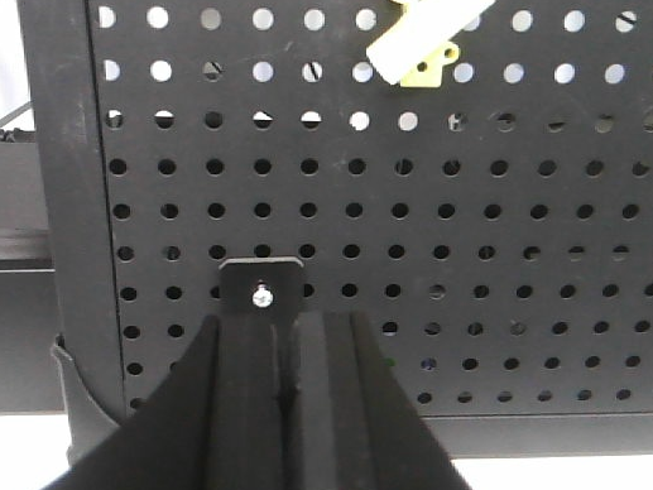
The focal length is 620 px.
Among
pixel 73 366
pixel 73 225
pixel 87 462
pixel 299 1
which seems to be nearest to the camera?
pixel 87 462

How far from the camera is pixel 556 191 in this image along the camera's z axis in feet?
0.701

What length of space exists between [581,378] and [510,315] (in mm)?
42

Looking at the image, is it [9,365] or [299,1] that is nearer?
[299,1]

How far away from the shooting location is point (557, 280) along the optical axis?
229mm

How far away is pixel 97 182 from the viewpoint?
198 millimetres

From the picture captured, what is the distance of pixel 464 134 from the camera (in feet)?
0.670

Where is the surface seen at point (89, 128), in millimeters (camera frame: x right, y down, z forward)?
(-75, -37, 190)

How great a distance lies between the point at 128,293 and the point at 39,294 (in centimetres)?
5.3

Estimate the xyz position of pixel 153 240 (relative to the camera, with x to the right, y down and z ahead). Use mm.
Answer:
(-59, -1, 209)

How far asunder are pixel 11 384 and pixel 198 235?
0.407 ft

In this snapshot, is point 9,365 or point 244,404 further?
point 9,365

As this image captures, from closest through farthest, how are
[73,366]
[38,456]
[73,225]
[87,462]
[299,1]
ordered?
[87,462]
[299,1]
[73,225]
[73,366]
[38,456]

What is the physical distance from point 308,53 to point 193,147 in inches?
1.84

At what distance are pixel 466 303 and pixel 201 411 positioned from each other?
16.4 centimetres

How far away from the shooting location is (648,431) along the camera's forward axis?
264 millimetres

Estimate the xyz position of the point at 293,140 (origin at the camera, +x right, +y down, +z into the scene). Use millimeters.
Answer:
(-10, -33, 198)

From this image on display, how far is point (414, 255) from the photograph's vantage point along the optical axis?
0.220 meters

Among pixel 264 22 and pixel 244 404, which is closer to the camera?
pixel 244 404

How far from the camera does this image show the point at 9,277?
24.3 cm

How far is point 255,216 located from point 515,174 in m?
0.087

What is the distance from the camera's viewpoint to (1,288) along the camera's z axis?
0.803 ft

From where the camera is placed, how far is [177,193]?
0.202 m
